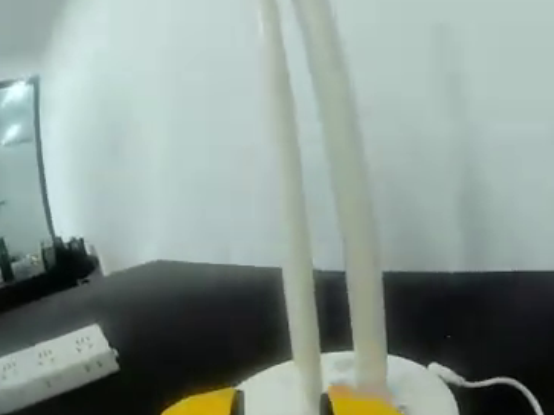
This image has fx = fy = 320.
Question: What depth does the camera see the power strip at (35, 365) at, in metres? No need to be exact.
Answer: Around 0.21 m

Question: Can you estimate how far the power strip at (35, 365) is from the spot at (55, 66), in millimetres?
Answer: Around 2232 mm

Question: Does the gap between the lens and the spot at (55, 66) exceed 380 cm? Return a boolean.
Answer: False

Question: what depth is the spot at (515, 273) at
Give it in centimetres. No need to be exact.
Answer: Around 31 cm

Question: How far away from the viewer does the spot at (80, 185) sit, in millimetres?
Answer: Around 1425 mm

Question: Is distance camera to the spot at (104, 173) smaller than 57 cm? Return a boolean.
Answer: False

